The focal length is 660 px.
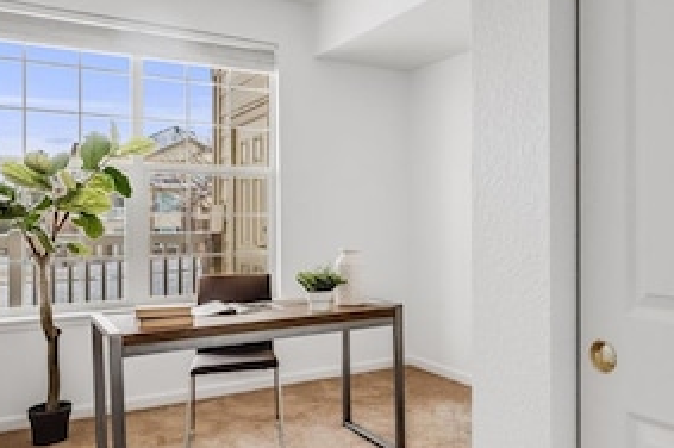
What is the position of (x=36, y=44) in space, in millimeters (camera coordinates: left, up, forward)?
(1634, 1004, 3946)

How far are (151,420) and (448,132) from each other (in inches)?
103

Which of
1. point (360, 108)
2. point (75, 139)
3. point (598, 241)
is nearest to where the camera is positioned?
point (598, 241)

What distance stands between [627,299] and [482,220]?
37cm

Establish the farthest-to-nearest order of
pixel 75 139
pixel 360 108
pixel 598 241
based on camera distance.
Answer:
1. pixel 360 108
2. pixel 75 139
3. pixel 598 241

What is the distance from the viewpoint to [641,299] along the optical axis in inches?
43.9

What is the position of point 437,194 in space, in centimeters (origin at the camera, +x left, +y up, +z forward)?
(-75, 22, 477)

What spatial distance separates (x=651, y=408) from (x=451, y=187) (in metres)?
3.58

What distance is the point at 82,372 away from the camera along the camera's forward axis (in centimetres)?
405

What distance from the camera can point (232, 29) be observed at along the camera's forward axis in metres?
4.41

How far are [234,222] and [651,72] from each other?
3769 millimetres

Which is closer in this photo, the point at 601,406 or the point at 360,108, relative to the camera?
the point at 601,406

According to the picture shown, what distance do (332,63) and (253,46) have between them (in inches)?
23.0

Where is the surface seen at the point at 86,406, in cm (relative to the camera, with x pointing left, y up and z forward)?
(139, -103, 403)

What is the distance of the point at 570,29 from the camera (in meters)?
1.22

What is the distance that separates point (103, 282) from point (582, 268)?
3571 millimetres

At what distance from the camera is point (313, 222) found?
4690 mm

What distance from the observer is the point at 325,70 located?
4.72m

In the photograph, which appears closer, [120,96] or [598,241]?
[598,241]

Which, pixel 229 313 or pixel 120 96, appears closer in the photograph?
pixel 229 313

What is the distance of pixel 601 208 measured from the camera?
1.18m

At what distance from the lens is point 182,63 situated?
170 inches

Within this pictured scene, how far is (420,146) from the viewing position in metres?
4.93
